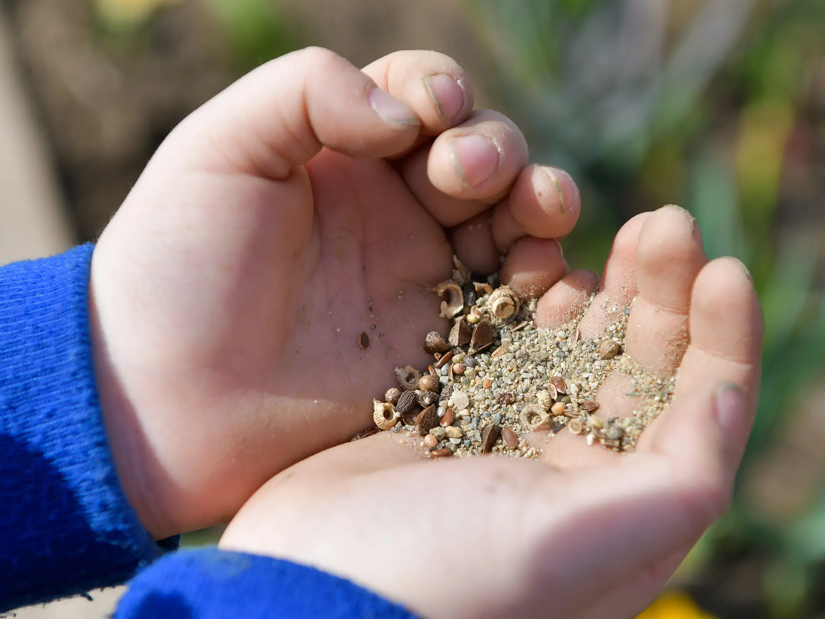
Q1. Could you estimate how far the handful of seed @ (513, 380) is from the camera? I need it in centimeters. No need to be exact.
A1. 35 centimeters.

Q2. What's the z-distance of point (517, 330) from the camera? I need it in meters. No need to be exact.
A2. 0.36 meters.

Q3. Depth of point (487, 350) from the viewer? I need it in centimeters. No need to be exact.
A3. 36 centimeters.

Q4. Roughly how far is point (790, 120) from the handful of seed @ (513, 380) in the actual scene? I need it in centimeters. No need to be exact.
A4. 29 centimeters.

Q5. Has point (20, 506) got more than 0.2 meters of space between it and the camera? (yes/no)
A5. Yes.

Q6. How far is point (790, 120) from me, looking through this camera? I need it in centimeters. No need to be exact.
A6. 60 centimeters.

